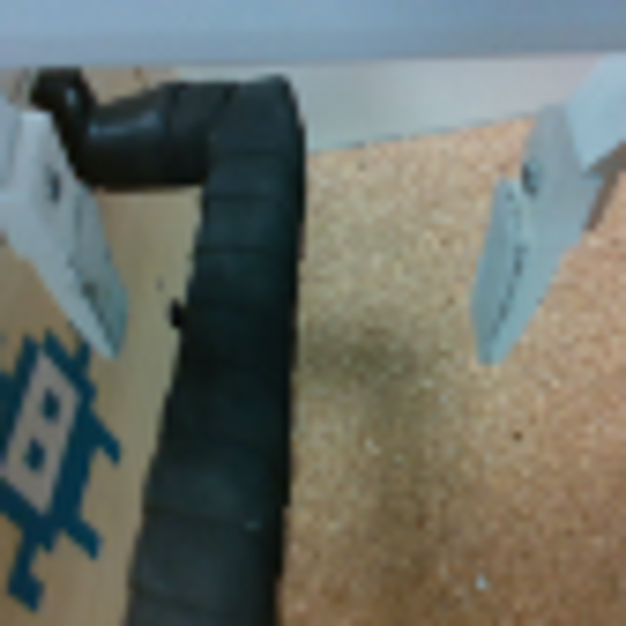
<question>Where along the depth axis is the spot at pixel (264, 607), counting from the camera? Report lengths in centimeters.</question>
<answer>15.0</answer>
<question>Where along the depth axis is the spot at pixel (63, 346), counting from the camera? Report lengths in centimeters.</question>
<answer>23.5</answer>
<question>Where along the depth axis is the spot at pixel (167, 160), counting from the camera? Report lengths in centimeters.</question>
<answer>23.7</answer>
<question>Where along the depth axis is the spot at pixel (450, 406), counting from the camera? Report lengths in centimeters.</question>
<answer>33.2</answer>
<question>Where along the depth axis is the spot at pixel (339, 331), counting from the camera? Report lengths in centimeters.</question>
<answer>37.1</answer>
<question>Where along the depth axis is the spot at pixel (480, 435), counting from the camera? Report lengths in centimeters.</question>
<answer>32.0</answer>
